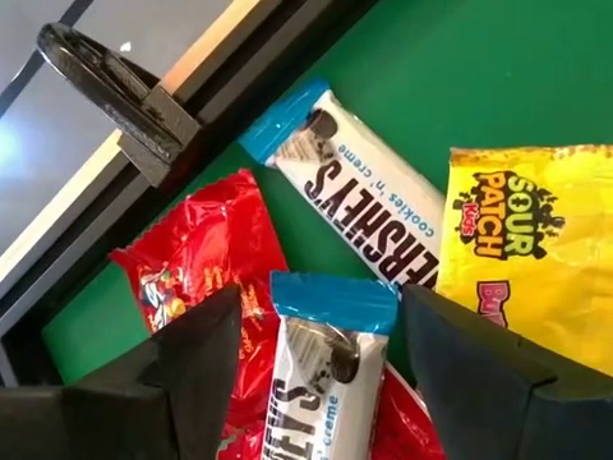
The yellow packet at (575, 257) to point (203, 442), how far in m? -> 0.096
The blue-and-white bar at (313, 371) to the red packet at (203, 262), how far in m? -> 0.053
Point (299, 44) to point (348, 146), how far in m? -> 0.038
